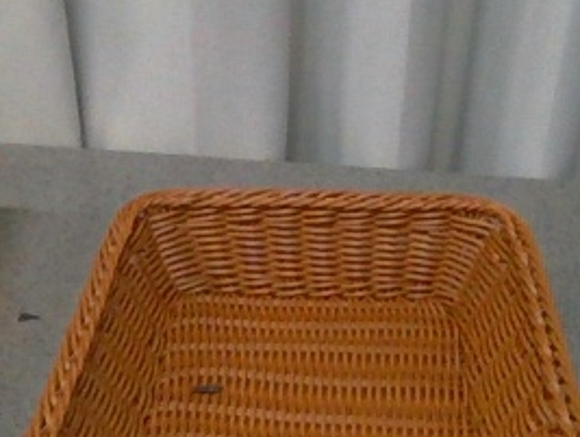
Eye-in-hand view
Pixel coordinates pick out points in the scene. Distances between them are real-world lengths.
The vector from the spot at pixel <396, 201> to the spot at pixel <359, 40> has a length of 0.181 m.
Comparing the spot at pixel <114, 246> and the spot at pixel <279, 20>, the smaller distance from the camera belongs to the spot at pixel <114, 246>.
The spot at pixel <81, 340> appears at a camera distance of 0.423 m.
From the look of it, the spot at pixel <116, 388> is 0.437 m from the camera.
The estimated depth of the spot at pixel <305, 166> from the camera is 0.714 m.
